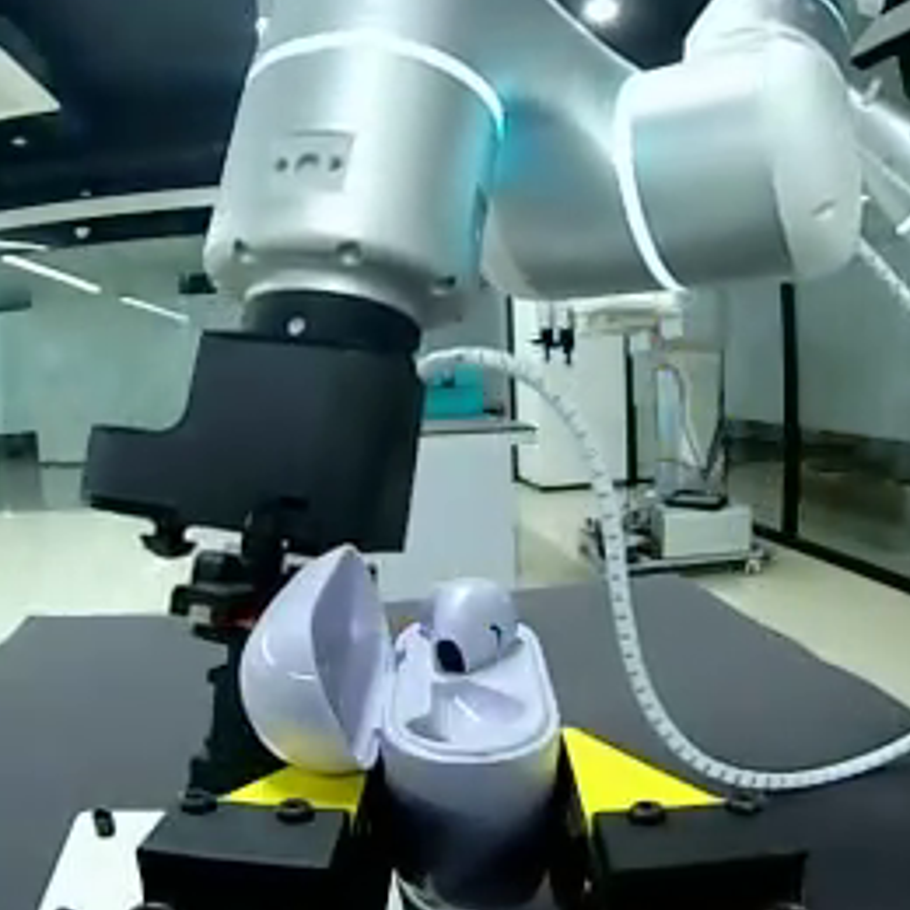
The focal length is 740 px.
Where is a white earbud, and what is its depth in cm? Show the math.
Position in the image: (470, 614)
Edge pixels: (472, 579), (472, 670)
Apparent size = 670 - 579 = 91 px
True size ≈ 1.4 cm
Depth = focal length · true size / apparent size = 740 · 1.4 / 91 = 11.4 cm
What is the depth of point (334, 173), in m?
0.207
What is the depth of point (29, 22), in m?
2.402
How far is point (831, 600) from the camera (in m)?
2.695
